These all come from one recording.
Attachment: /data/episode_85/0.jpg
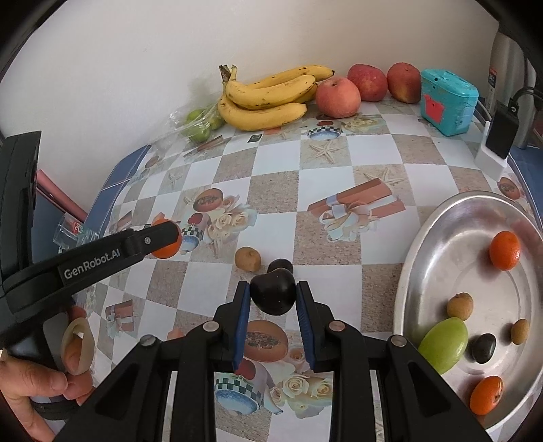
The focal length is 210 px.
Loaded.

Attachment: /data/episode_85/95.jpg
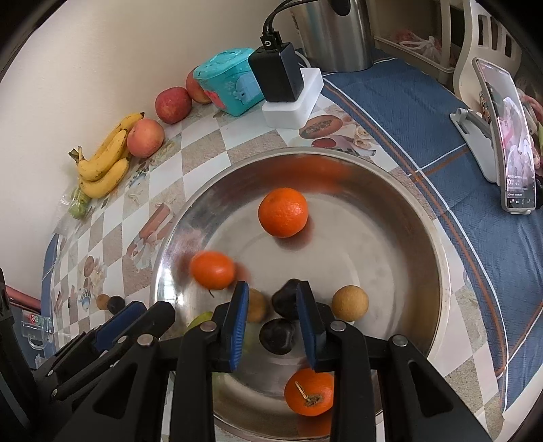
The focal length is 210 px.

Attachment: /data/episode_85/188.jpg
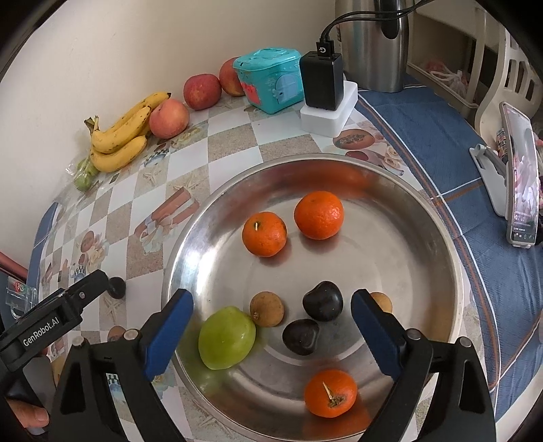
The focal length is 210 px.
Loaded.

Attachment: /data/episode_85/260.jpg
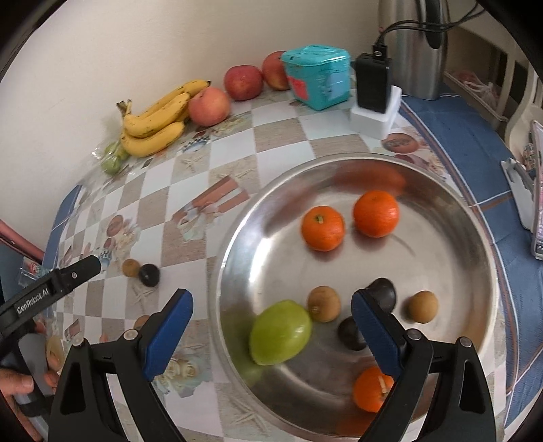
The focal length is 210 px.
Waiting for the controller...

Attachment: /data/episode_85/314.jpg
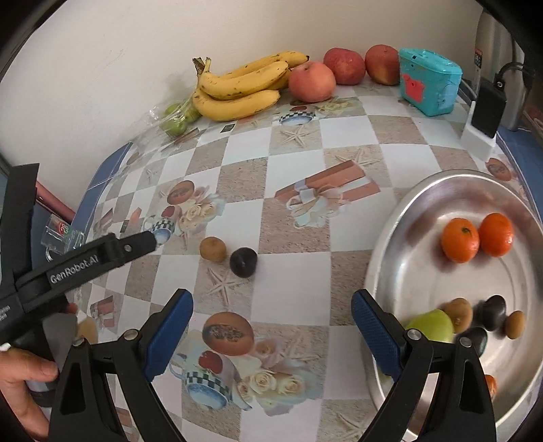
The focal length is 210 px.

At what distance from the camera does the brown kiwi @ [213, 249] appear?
about 19.1 cm
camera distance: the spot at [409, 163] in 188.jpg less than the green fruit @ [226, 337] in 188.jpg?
nope
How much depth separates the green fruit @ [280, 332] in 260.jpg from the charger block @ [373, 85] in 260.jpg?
about 3.5 cm
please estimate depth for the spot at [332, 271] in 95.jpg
about 15.7 cm
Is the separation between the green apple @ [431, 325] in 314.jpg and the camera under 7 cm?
nope
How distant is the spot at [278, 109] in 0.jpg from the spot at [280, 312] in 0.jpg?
about 30.8 cm
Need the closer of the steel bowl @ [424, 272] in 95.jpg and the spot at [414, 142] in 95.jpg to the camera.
the steel bowl @ [424, 272] in 95.jpg
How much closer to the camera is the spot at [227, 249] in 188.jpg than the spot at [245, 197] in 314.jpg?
4.0 cm
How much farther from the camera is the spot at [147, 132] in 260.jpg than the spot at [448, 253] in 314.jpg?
18.3 cm
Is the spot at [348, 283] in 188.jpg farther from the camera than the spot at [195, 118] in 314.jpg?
nope
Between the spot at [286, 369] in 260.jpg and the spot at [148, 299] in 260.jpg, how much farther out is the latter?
about 6.7 cm
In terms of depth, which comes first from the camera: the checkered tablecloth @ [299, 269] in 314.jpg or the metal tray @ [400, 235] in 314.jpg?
the metal tray
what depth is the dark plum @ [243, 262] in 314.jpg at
about 17.4 cm
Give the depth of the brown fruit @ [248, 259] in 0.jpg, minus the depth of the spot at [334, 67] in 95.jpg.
-5.4 cm
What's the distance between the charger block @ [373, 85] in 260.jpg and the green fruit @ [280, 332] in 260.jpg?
about 25.4 cm
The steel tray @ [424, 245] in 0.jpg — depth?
about 13.9 cm
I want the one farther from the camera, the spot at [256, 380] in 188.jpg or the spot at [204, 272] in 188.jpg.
the spot at [204, 272] in 188.jpg
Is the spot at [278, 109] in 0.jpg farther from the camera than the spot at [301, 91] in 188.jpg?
yep
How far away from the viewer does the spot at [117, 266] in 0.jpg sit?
about 8.2 cm
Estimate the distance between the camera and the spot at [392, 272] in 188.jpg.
about 15.0 cm
